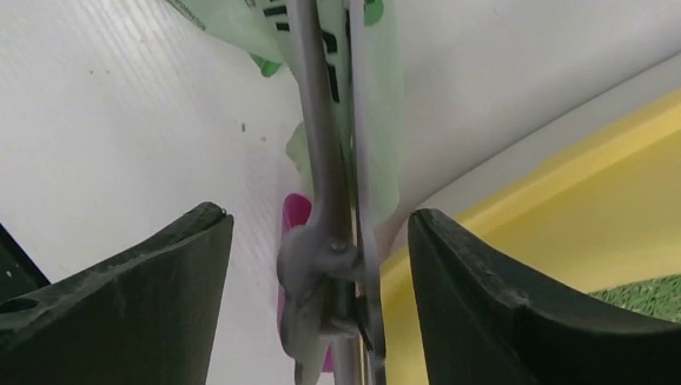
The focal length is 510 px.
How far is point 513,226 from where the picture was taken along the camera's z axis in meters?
0.23

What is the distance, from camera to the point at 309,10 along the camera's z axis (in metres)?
0.13

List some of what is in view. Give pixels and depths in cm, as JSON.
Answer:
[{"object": "grey clip", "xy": [334, 232], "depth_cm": 14.7}]

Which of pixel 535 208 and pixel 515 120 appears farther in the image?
pixel 515 120

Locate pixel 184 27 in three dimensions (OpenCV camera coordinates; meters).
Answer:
(-0.081, -0.085, 0.255)

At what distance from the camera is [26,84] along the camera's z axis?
0.26m

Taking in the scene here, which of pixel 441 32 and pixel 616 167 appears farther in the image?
pixel 441 32

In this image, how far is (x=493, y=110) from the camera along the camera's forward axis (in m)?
0.30

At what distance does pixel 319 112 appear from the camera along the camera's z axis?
0.445 ft

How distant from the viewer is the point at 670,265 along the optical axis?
19.6cm

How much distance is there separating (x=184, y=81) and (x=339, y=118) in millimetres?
160

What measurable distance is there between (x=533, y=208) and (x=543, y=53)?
10.8cm

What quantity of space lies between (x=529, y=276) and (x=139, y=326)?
0.07m

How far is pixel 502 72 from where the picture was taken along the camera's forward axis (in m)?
0.29

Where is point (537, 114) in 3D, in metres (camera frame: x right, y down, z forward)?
(0.117, -0.046, 0.302)

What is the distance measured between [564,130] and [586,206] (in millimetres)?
73

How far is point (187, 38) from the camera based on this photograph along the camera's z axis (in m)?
0.26
